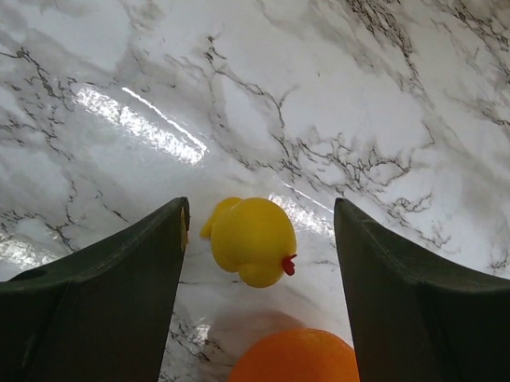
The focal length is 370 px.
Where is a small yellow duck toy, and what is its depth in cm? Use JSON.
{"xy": [252, 240], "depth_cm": 14.9}
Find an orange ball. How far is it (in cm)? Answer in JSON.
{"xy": [296, 359], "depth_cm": 15.5}
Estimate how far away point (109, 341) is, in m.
0.081
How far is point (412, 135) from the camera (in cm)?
24.0
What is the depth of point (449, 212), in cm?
24.5
